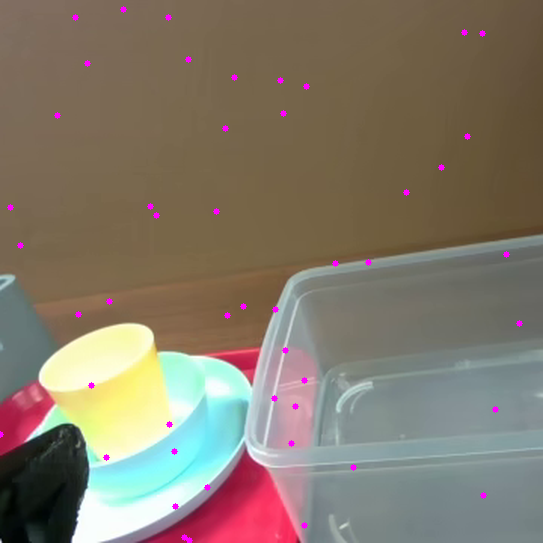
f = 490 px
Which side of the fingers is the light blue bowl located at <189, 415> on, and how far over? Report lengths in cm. 8.8 to the left
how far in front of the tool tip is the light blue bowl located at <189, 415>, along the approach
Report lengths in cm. 18.1
